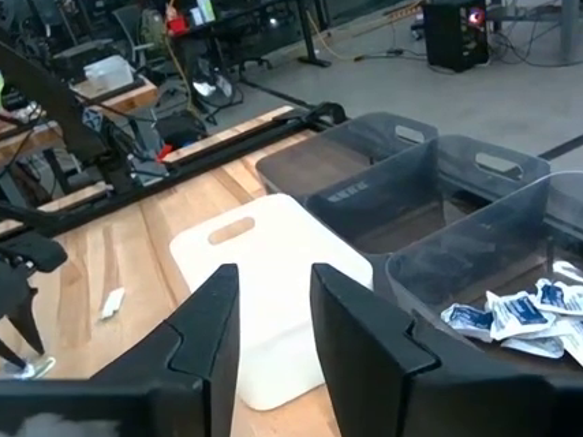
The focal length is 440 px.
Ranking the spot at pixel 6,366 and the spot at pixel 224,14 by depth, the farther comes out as the spot at pixel 224,14.
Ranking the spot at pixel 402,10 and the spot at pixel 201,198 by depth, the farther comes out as the spot at pixel 402,10.
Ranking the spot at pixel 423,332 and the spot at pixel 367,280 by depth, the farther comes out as the spot at pixel 367,280.
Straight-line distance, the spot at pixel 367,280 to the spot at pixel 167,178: 0.543 m.
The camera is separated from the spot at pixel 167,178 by 0.785 m.
